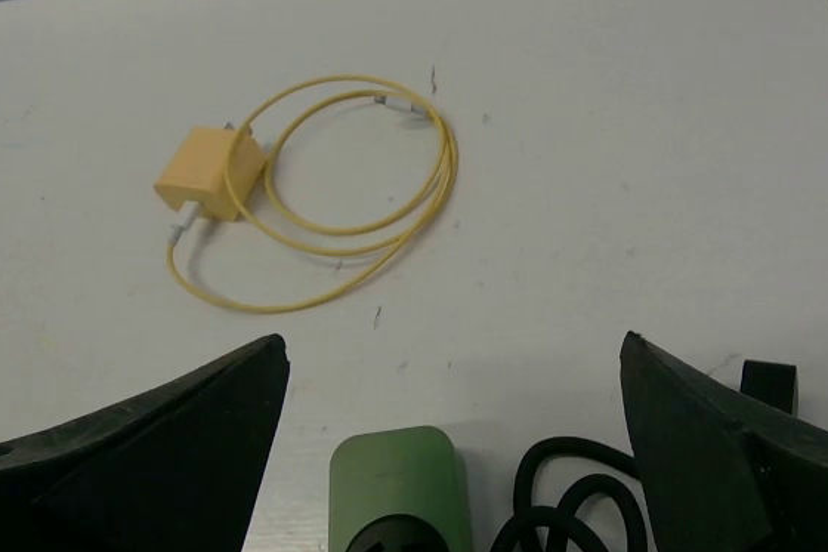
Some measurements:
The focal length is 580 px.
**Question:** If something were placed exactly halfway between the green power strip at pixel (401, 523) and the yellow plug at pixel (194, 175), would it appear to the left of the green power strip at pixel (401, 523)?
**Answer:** Yes.

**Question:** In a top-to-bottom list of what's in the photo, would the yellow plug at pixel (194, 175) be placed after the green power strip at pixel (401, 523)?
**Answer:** No.

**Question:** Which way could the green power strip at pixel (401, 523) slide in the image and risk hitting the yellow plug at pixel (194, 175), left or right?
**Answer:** Left.

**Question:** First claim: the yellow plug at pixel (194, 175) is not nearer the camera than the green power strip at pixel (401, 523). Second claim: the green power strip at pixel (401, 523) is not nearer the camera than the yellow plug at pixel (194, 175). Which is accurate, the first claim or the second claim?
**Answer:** The first claim.

